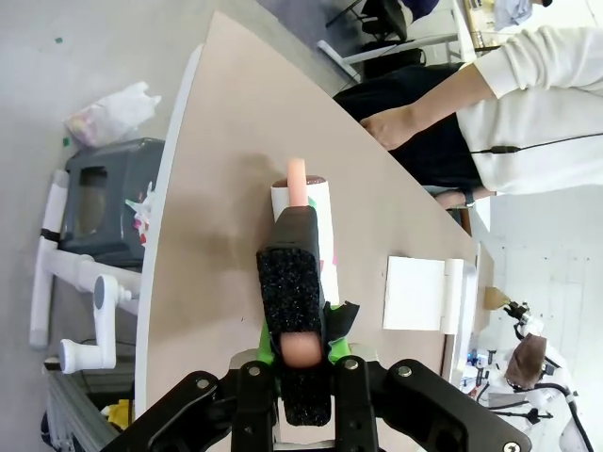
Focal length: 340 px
- Tell me which of the surface at (179, 46) and the surface at (583, 266) is more distant from the lens.
- the surface at (583, 266)
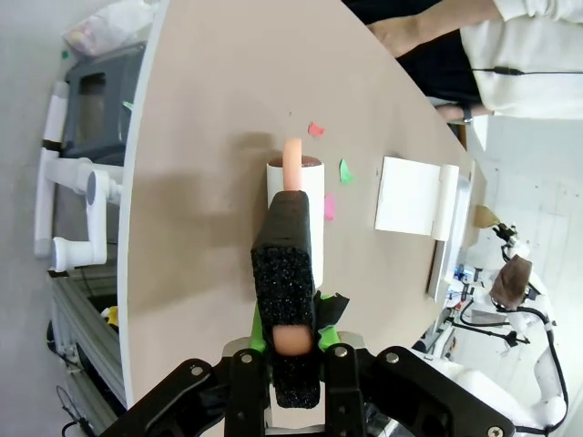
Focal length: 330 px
- Tell me which of the surface at (392, 74) and the surface at (301, 261) is more distant from the lens.
- the surface at (392, 74)
